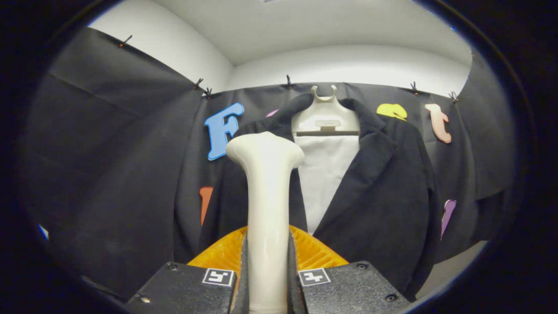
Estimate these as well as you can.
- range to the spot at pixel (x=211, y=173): 80.4 centimetres
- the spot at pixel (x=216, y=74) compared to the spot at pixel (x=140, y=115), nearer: The spot at pixel (x=140, y=115)
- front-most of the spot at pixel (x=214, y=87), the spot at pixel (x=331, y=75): The spot at pixel (x=331, y=75)
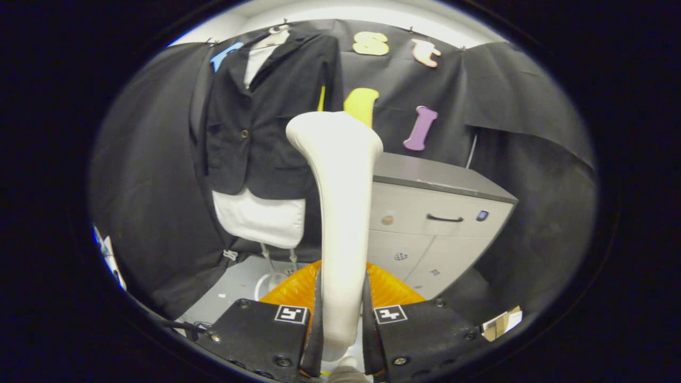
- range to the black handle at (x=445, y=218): 41.3 centimetres
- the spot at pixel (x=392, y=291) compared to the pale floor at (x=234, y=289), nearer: The spot at pixel (x=392, y=291)
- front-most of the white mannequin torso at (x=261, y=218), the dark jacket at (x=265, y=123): The dark jacket
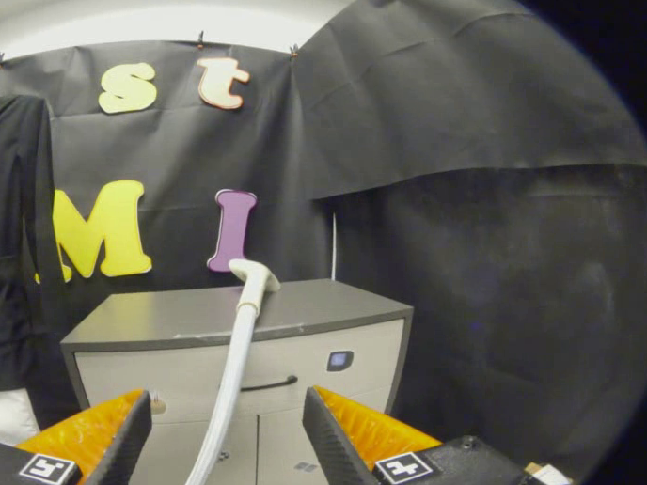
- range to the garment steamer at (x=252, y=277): 48.3 centimetres
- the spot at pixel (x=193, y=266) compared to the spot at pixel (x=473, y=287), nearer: The spot at pixel (x=473, y=287)
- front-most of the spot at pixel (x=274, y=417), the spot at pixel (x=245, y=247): The spot at pixel (x=274, y=417)
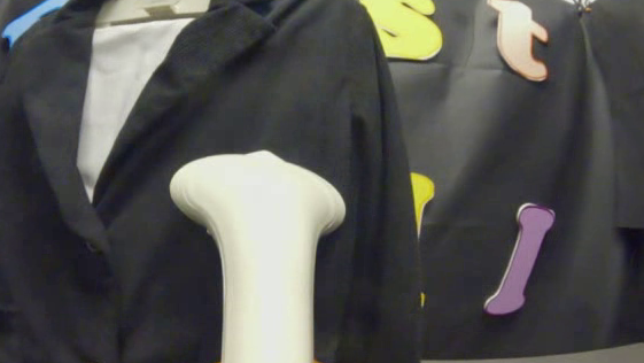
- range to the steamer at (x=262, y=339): 11.3 centimetres
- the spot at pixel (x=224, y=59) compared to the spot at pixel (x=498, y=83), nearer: The spot at pixel (x=224, y=59)
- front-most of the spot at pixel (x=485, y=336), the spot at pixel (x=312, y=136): The spot at pixel (x=312, y=136)
